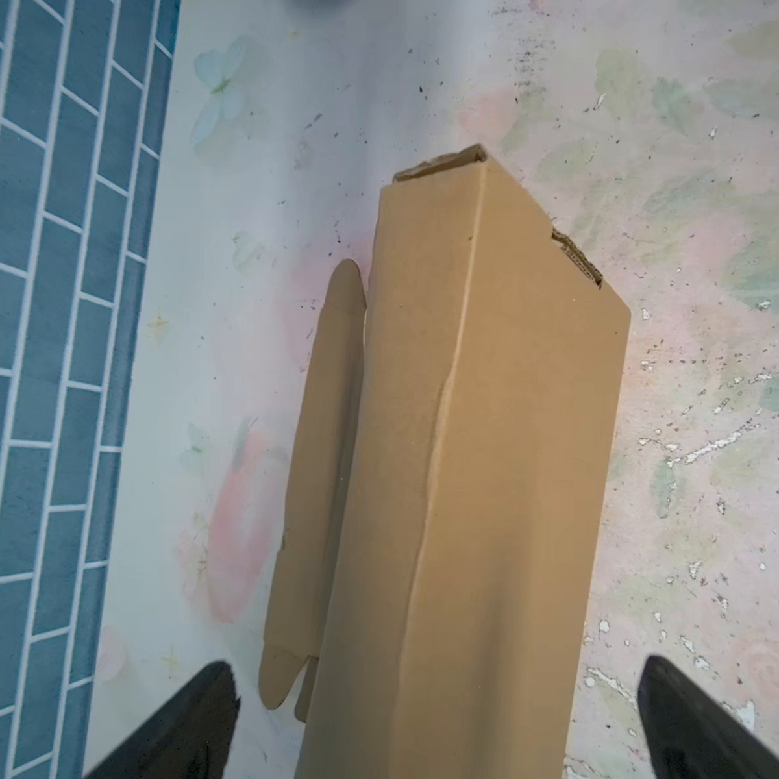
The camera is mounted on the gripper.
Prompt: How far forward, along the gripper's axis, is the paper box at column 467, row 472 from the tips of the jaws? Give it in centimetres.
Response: Something like 7.4 cm.

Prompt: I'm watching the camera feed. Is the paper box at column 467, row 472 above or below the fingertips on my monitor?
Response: In the picture, the paper box at column 467, row 472 is above the fingertips.

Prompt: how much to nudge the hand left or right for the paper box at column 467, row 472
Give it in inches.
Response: 0.6 in right, roughly.

